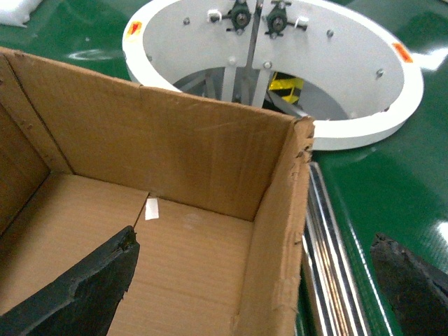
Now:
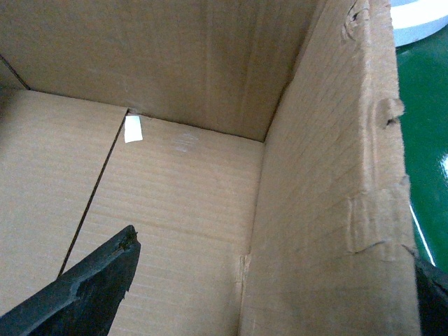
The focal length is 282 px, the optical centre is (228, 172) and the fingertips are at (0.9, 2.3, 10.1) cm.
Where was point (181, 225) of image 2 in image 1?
[185, 289]
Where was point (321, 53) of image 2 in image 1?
[281, 182]
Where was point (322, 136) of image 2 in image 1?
[274, 239]
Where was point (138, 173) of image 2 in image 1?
[154, 244]
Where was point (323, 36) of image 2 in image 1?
[283, 171]
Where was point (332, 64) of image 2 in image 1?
[283, 195]
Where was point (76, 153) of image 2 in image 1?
[108, 227]
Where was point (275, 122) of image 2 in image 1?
[261, 211]
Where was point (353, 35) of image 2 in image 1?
[290, 186]
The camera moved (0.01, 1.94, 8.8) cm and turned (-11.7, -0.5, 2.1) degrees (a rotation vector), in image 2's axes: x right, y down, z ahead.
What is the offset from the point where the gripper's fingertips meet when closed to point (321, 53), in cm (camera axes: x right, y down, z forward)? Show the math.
Match in image 1: (281, 182)
Lens distortion: small
Corrected for the turn = (281, 182) rotated by (11.7, 0.5, -2.1) degrees = (284, 122)
Disparity in y = 122 - 53 = 69 px
Pixels from centre = 122 - 172 = -50 px
Depth = (focal length · move down - pixels from centre · move ahead) / disparity = (282 · 1.94 - (-50) · 8.8) / 69 = (547.08 - (-440)) / 69 = 987.08 / 69 = 14.3 cm
Right of the camera = (x - centre x) · depth / focal length = (321 - 228) · 14.3 / 282 = 4.7 cm
Down from the camera = (y - centre y) · depth / focal length = (53 - 172) · 14.3 / 282 = -6.0 cm
From the fingertips = (right, down, depth) - fingertips = (4.7, -6.0, 14.3) - (0.9, 2.3, 10.1) = (3.8, -8.3, 4.2) cm
Would the fingertips close on that exact spot? no
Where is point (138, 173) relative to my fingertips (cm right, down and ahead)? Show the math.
Match in image 1: (154, 244)
Lens distortion: small
Corrected for the turn = (154, 244) rotated by (11.7, 0.5, -2.1) degrees = (160, 187)
Disparity in x = 160 - 138 = 22 px
Pixels from centre = 160 - 228 = -68 px
Depth = (focal length · move right - pixels from centre · move ahead) / disparity = (282 · 0.01 - (-68) · 8.8) / 22 = (2.82 - (-598.4)) / 22 = 601.22 / 22 = 27.3 cm
Right of the camera = (x - centre x) · depth / focal length = (138 - 228) · 27.3 / 282 = -8.7 cm
Down from the camera = (y - centre y) · depth / focal length = (173 - 172) · 27.3 / 282 = 0.1 cm
From the fingertips = (right, down, depth) - fingertips = (-8.7, 0.1, 27.3) - (0.9, 2.3, 10.1) = (-9.6, -2.2, 17.2) cm
Would the fingertips close on that exact spot? no
